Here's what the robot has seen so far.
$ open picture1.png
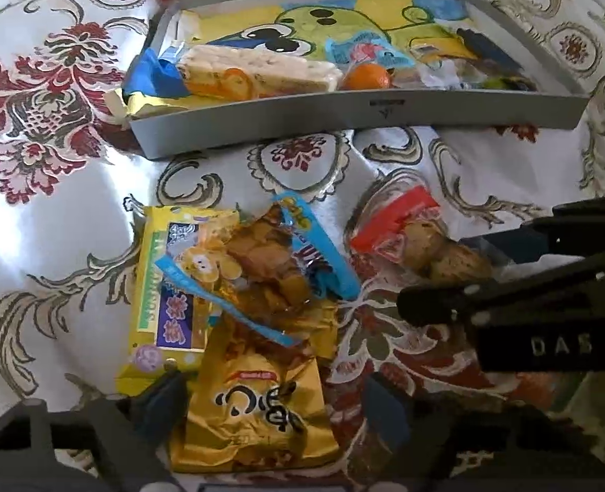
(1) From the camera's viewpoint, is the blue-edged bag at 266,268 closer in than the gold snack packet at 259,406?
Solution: no
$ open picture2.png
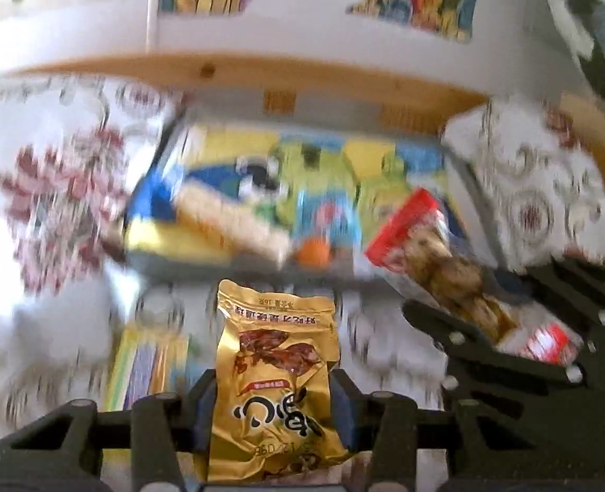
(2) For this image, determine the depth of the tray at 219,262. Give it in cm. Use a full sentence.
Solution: The z-distance from the camera to the tray at 219,262 is 31.6cm.
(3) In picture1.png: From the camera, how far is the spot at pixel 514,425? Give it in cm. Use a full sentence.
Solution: The z-distance from the camera to the spot at pixel 514,425 is 7.5cm.
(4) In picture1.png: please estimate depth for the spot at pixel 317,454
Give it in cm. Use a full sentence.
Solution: The picture puts the spot at pixel 317,454 at a depth of 13.4cm.
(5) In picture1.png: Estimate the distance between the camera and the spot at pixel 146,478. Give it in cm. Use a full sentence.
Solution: Seen from the camera, the spot at pixel 146,478 lies at a depth of 5.7cm.
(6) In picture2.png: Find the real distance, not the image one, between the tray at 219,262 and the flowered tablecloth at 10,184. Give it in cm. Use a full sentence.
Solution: The distance of the tray at 219,262 from the flowered tablecloth at 10,184 is about 21.5cm.
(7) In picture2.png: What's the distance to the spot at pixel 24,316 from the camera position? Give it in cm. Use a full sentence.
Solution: Seen from the camera, the spot at pixel 24,316 lies at a depth of 23.4cm.
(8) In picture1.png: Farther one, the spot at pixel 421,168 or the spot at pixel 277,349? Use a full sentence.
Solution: Out of the spot at pixel 421,168 and the spot at pixel 277,349, the one further from the camera is the spot at pixel 421,168.
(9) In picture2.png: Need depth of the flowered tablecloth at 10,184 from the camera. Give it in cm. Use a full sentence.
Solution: The camera depth at the flowered tablecloth at 10,184 is 28.0cm.
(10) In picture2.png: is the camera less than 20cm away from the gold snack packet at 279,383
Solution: yes
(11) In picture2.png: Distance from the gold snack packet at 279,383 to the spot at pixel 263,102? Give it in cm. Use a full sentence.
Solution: Between the spot at pixel 263,102 and the gold snack packet at 279,383, the distance is 49.1cm.
